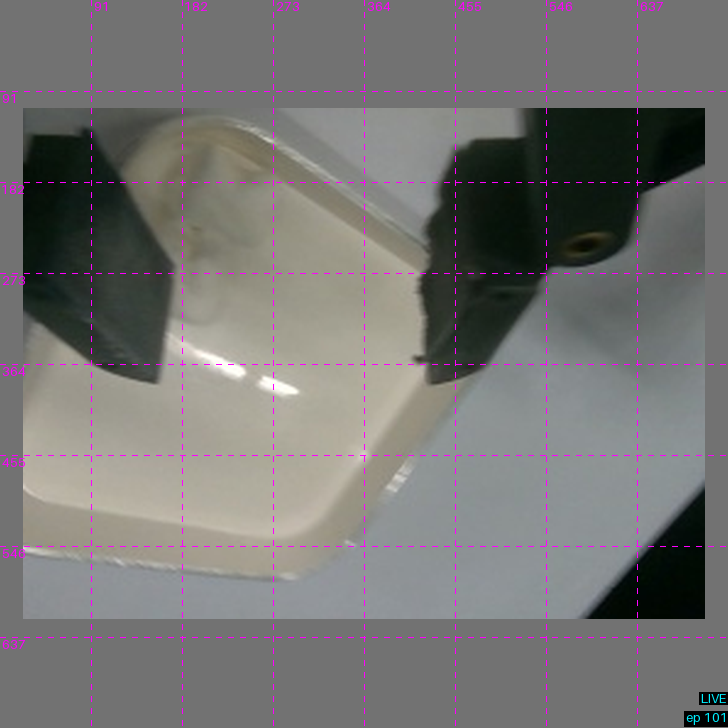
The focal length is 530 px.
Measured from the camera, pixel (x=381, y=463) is 23.4cm away.
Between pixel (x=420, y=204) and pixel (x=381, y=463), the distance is 11.0cm.
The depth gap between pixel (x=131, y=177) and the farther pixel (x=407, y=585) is 18.1cm.
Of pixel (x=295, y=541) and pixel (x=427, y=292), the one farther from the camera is pixel (x=295, y=541).
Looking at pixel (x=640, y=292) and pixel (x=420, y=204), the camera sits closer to pixel (x=420, y=204).
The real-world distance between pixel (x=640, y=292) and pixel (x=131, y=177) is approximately 24.3cm.
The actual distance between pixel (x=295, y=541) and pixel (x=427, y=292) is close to 17.9cm.
